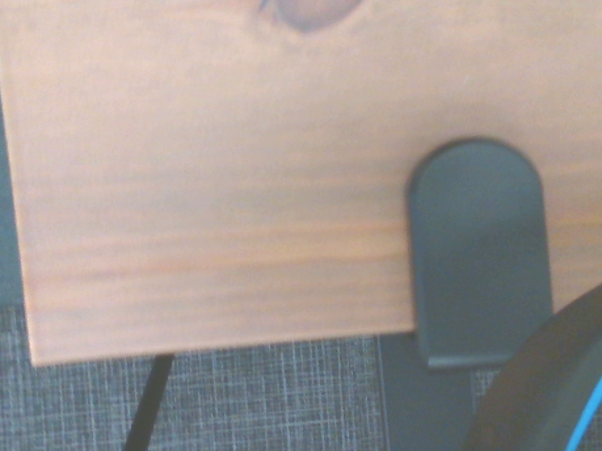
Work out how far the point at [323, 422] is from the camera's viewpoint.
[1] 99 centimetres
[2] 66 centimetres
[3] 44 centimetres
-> 1
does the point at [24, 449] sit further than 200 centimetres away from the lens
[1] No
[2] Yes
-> 1
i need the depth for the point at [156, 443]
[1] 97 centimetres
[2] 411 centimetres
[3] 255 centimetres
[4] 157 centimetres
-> 1
